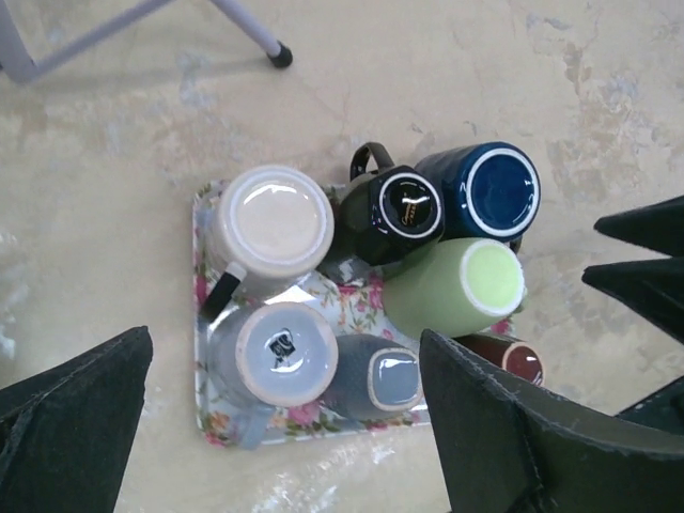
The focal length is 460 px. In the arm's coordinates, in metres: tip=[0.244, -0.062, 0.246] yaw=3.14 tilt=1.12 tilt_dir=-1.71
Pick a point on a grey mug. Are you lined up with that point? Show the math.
Grey mug: at (282, 353)
Where the gripper would land, going straight down: (232, 357)
Error right in the picture ≈ 0.032 m
Error up in the picture ≈ 0.003 m
Picture right, in the arm's axes = (cos(yaw), sin(yaw)) = (cos(3.14), sin(3.14)) = (-1.000, 0.002)
Picture up, in the arm's axes = (-sin(yaw), cos(yaw)) = (-0.002, -1.000)
Move = error right × picture right + error up × picture up = 0.032 × (-1.000, 0.002) + 0.003 × (-0.002, -1.000) = (-0.032, -0.003) m
New position = tip + move = (0.244, -0.062) + (-0.032, -0.003) = (0.212, -0.065) m
Distance to move = √((-0.032)² + (-0.003)²) = 0.032 m
Lined up (within 0.02 m)? 0.032 ≥ 0.02, so no
